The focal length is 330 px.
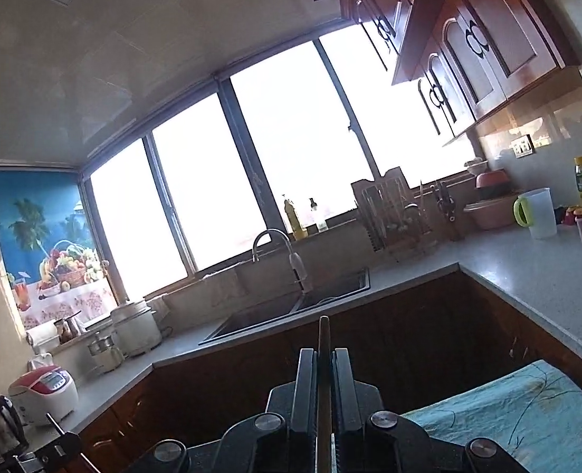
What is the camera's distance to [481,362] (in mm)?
1032

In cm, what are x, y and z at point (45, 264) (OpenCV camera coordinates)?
(-158.8, 12.0, 165.0)

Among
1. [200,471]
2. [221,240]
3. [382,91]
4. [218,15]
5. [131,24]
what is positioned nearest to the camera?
[200,471]

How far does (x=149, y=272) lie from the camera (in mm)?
2194

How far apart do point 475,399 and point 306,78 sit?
1.945 metres

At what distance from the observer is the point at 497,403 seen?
1.228 feet

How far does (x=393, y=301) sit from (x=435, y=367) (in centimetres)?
32.9

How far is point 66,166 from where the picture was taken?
2095mm

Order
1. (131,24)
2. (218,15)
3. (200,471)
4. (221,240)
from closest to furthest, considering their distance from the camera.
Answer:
(200,471)
(131,24)
(218,15)
(221,240)

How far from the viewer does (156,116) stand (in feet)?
6.821

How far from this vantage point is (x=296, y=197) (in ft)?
6.061

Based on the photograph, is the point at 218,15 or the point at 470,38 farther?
the point at 218,15

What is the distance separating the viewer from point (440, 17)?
89.3 centimetres

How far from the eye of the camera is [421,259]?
131.8 centimetres

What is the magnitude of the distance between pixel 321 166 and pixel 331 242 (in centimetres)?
49.4

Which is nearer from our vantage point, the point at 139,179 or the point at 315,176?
the point at 315,176

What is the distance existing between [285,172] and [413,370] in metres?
1.322

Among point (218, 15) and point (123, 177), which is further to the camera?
point (123, 177)

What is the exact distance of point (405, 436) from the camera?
6.1cm

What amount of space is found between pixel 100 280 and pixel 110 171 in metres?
0.830

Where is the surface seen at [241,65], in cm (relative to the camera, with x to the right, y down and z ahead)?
(-34.5, -113.6, 193.1)

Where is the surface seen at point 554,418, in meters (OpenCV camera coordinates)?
(0.358, 0.239, 0.281)

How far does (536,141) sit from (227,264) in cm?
181.4
